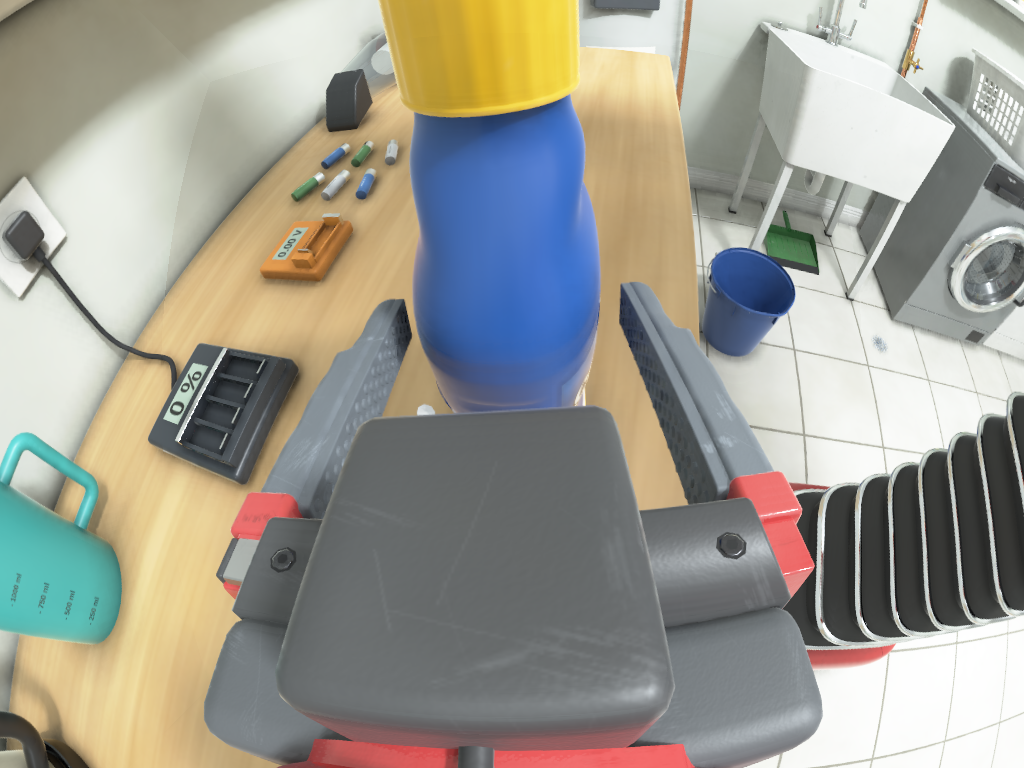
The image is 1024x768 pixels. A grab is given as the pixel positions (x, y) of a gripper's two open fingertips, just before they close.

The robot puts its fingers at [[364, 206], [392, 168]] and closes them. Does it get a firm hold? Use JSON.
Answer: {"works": false, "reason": "slips"}

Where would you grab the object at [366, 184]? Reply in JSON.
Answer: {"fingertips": [[353, 206], [381, 168]]}

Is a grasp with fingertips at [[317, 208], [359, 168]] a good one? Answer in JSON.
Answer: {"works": true}

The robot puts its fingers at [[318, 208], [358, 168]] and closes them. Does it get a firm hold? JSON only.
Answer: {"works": true}

